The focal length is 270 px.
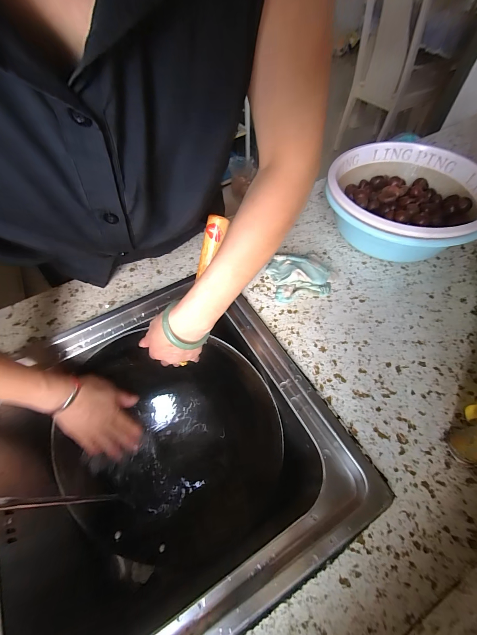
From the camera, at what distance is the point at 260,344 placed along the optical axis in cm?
39.9

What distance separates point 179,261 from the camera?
49.3 cm

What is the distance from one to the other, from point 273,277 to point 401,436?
27.7 centimetres

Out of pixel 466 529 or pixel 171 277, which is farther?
pixel 171 277

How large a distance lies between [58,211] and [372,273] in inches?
17.42

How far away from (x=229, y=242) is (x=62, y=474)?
1.431ft

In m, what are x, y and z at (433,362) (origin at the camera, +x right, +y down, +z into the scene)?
(0.262, 0.060, 0.368)

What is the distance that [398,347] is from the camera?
1.257 ft

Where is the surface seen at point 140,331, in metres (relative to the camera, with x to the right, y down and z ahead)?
(-0.161, 0.023, 0.441)

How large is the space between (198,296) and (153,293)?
0.16 meters

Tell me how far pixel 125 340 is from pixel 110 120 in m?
0.32

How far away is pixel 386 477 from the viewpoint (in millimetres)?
298

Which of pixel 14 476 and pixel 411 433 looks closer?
pixel 411 433

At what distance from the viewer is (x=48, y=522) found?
365 millimetres

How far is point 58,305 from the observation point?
447mm

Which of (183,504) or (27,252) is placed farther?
(183,504)

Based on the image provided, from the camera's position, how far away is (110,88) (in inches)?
6.52

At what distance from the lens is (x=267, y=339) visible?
0.39 meters

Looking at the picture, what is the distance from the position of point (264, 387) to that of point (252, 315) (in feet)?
0.37

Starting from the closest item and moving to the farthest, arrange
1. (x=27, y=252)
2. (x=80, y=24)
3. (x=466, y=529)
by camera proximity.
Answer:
(x=80, y=24), (x=466, y=529), (x=27, y=252)

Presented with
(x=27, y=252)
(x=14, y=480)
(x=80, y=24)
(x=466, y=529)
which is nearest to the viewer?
(x=80, y=24)

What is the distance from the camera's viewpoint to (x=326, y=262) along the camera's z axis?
47.6cm

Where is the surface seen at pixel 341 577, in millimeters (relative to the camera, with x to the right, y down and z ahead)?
(97, 245, 256)
